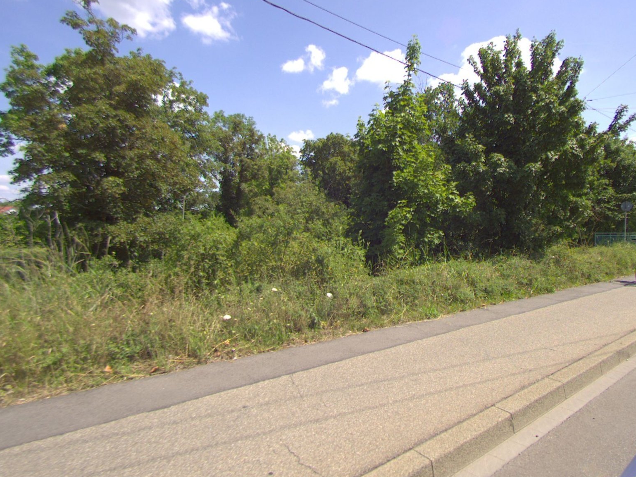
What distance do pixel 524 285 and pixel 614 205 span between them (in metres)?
25.3

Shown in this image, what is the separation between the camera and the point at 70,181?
44.3 ft

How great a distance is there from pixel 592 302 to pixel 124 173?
13.9 metres

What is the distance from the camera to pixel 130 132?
564 inches

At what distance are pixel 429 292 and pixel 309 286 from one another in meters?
2.13

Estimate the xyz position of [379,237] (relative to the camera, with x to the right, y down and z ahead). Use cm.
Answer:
(123, -1, 816)

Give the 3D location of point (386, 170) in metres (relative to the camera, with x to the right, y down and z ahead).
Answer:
(1.40, -1.33, 8.27)

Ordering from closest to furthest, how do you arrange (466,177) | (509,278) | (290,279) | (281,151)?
(290,279) → (509,278) → (466,177) → (281,151)

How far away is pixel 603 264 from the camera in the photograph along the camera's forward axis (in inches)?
441

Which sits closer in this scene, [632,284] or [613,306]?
[613,306]

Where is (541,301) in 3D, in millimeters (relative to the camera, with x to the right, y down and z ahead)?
(4149, 1123, 7420)

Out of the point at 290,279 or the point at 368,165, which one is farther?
the point at 368,165

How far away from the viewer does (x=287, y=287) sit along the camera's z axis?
18.2ft

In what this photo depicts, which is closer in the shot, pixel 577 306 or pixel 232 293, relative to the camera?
pixel 232 293

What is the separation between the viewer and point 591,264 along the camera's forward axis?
10.7m

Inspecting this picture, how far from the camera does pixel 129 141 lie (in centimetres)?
1479

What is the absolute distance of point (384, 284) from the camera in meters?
6.25

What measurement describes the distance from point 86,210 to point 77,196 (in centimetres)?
107

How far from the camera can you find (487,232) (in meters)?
11.2

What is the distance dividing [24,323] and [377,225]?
9.84 metres

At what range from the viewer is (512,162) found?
9.23 m

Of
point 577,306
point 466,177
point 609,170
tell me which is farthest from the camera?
point 609,170

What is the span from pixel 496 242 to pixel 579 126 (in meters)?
3.56
